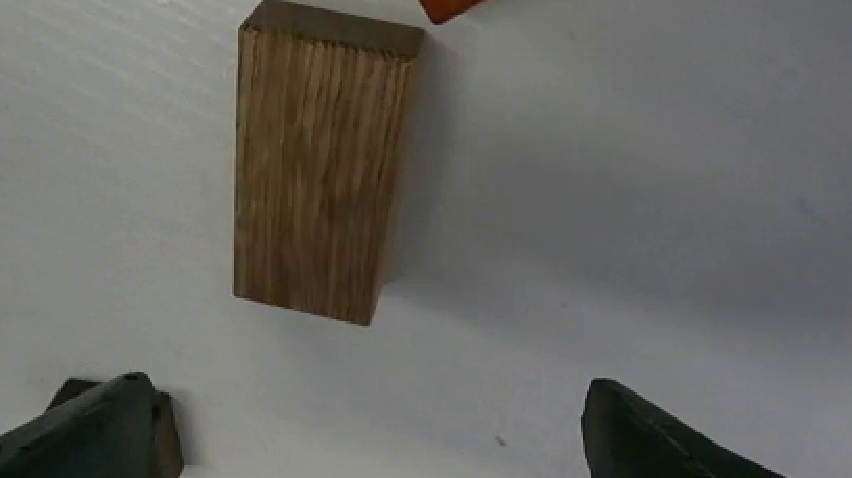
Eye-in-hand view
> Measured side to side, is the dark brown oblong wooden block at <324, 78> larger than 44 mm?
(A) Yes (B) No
(B)
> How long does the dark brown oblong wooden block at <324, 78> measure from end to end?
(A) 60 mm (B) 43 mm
(A)
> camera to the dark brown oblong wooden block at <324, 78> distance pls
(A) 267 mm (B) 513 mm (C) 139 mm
(C)
